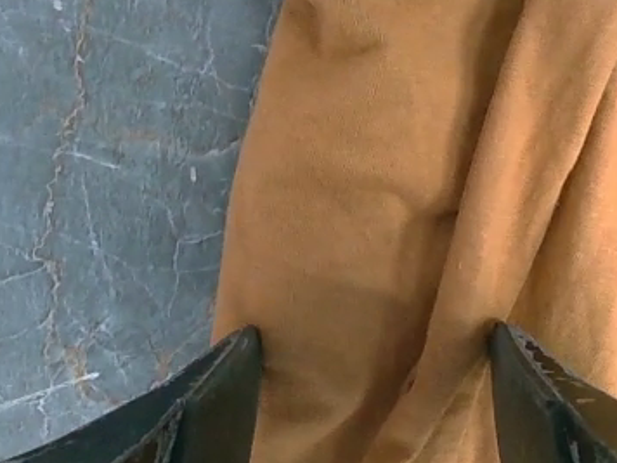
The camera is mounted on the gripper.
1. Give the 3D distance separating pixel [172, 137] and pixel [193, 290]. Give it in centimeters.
3.4
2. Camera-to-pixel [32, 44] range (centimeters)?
14.1
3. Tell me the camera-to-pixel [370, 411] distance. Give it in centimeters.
14.4
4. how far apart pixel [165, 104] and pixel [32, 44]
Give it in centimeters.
2.8
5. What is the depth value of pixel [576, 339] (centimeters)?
13.6
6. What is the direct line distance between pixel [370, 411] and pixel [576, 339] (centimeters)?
4.6
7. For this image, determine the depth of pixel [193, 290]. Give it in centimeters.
15.3
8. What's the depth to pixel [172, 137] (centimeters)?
14.5
